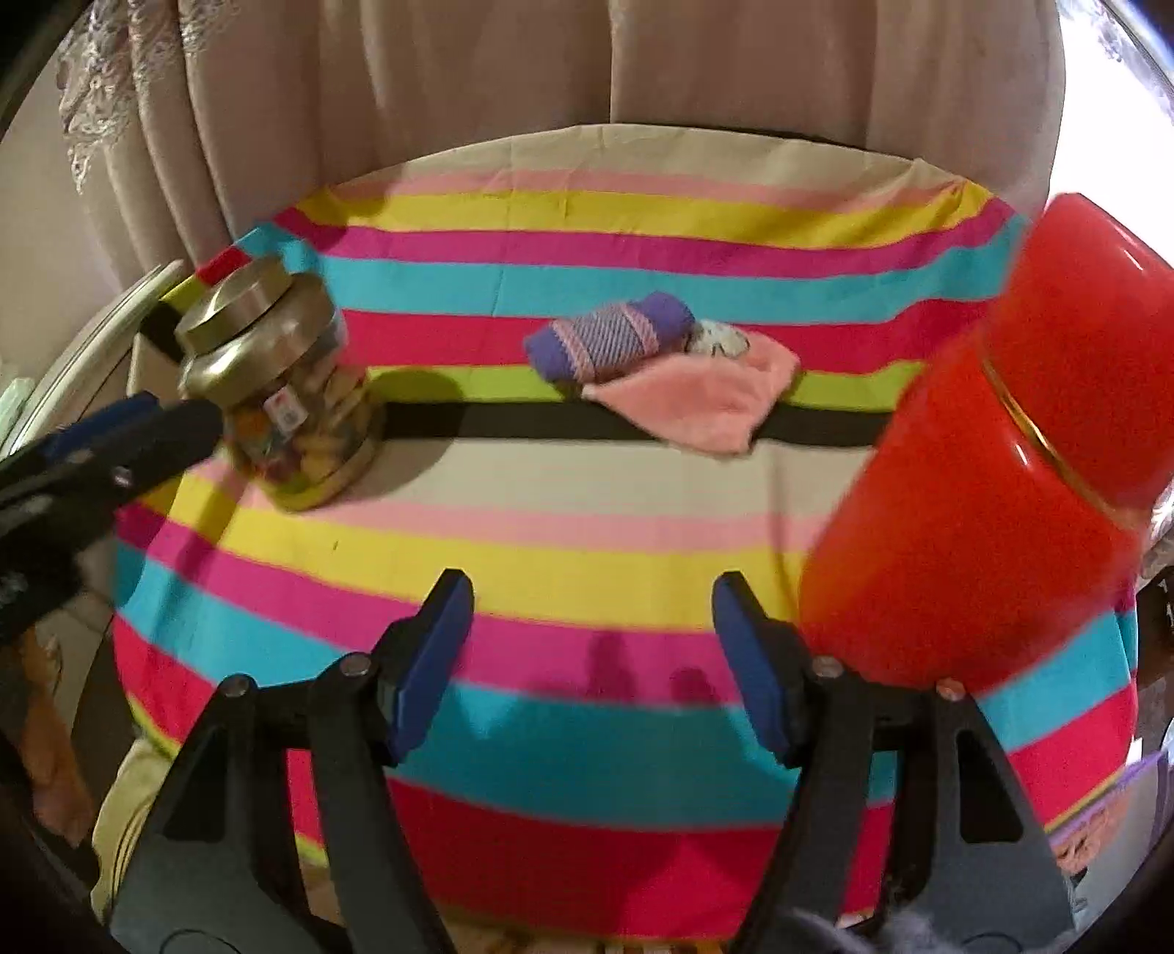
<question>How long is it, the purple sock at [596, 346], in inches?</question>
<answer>5.1 inches.</answer>
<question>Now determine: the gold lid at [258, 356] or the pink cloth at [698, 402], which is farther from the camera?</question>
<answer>The pink cloth.</answer>
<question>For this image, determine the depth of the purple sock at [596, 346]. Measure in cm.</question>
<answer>32.0 centimetres.</answer>
